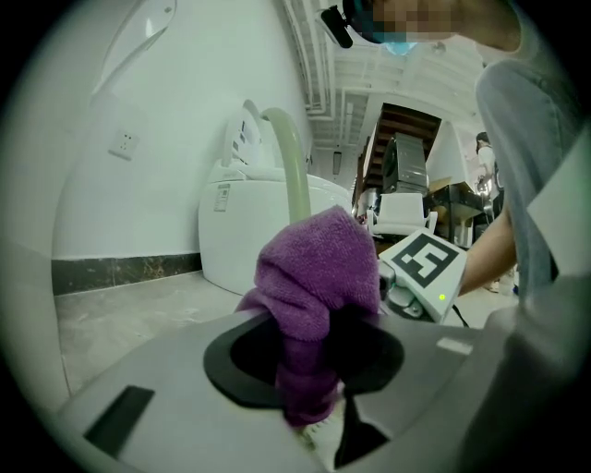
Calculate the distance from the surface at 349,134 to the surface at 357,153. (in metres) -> 0.757
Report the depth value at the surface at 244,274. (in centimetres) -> 46.0
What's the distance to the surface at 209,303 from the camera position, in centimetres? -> 36.7
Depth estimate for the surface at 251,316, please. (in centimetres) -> 7.6
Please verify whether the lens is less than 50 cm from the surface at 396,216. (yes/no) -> no
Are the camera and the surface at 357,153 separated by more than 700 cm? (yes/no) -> no
